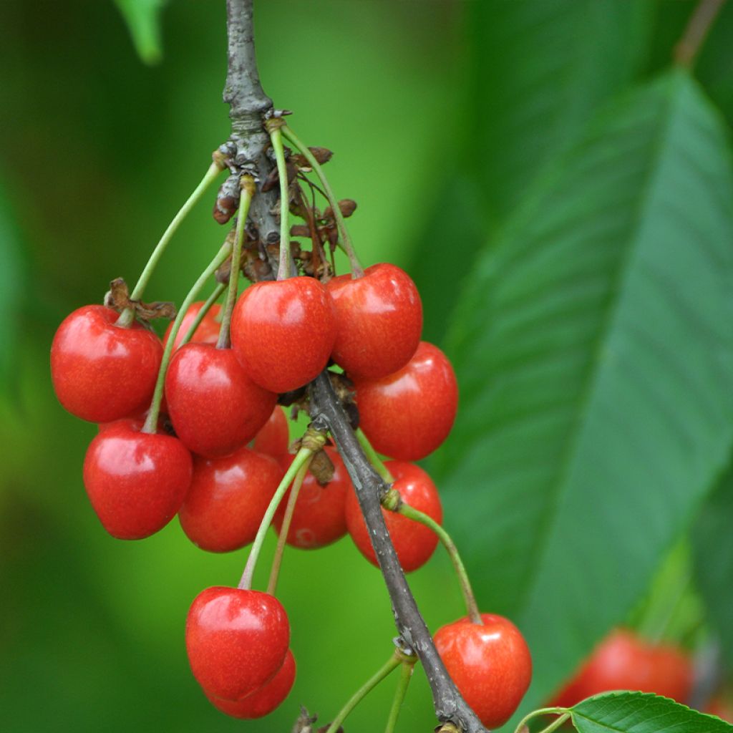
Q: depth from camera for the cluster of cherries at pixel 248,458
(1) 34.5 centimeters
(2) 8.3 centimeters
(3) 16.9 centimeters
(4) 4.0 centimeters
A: 1
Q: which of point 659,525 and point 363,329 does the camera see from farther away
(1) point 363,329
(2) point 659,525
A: 2
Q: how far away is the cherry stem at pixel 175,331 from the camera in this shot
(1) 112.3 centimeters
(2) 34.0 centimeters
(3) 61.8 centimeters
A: 2
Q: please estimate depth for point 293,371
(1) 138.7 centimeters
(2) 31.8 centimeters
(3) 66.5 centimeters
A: 2
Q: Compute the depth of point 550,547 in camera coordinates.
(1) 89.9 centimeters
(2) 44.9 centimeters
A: 2
